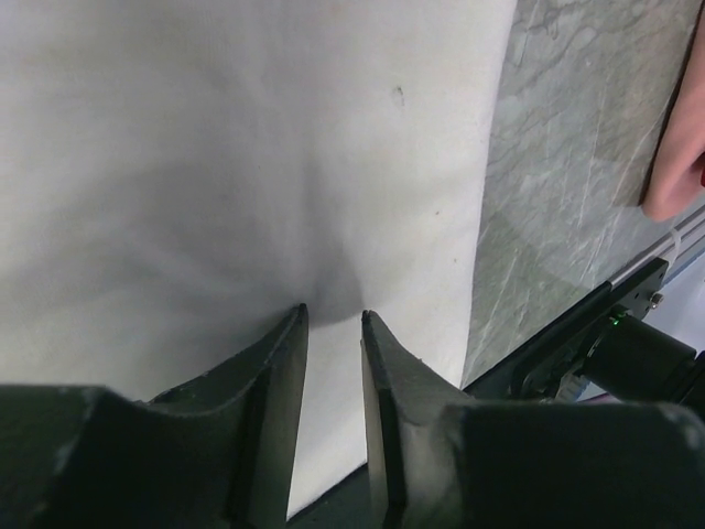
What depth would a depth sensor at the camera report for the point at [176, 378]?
12.4 cm
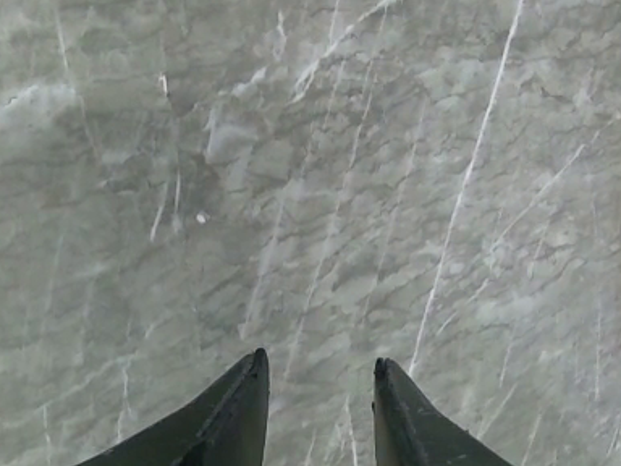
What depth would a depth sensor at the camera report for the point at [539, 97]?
36.2 cm
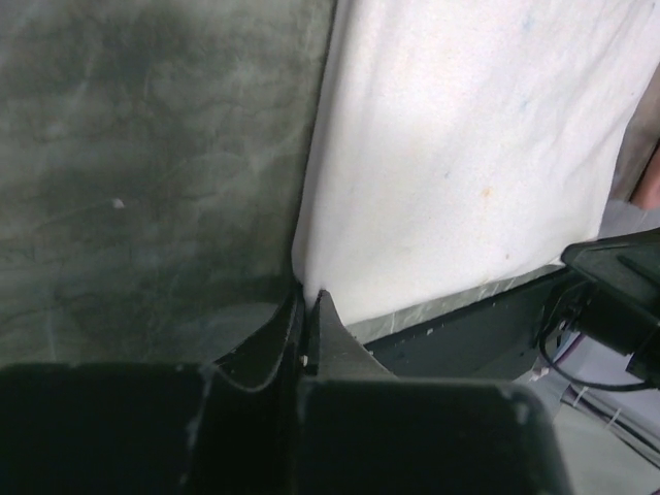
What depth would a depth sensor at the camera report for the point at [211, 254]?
12.5 cm
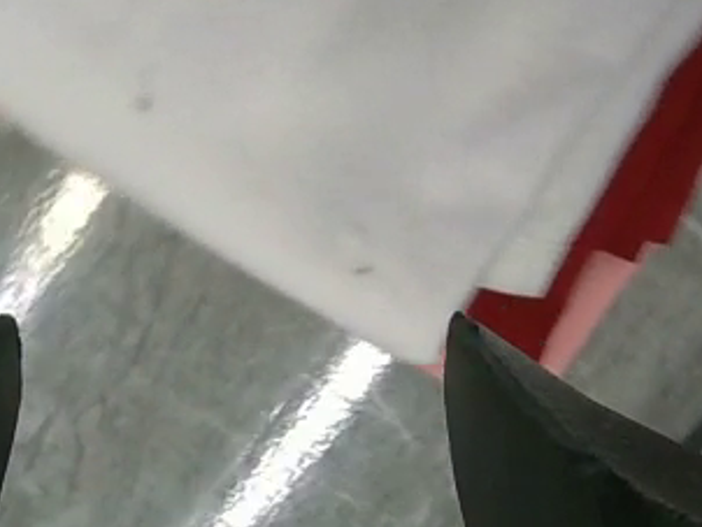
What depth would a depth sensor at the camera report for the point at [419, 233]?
25.5 cm
